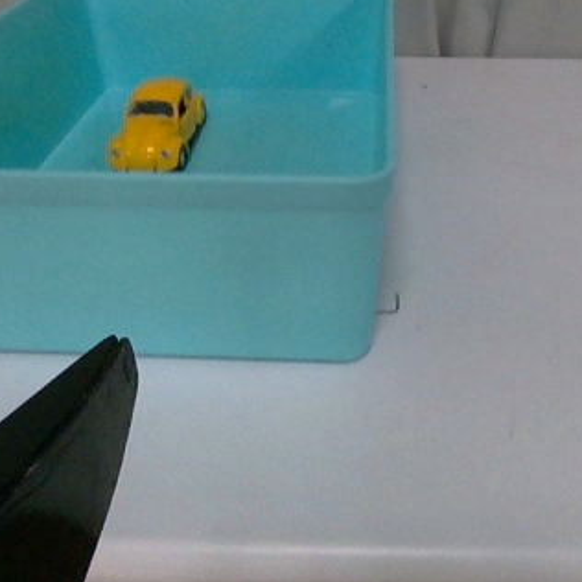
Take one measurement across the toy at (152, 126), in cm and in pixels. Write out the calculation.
True span: about 4.8 cm
Opposite edges: (125, 115), (192, 142)
Apparent span = sqrt((192 - 125)^2 + (142 - 115)^2) = 72 px
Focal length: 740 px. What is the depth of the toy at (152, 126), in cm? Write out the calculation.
Distance = focal length * true span / apparent span = 740 * 4.8 / 72 = 49.3 cm
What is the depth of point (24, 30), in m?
0.483
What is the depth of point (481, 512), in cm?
28.5
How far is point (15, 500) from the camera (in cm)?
7.0
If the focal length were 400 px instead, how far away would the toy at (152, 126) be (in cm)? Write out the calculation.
Distance = focal length * true span / apparent span = 400 * 4.8 / 72 = 26.7 cm
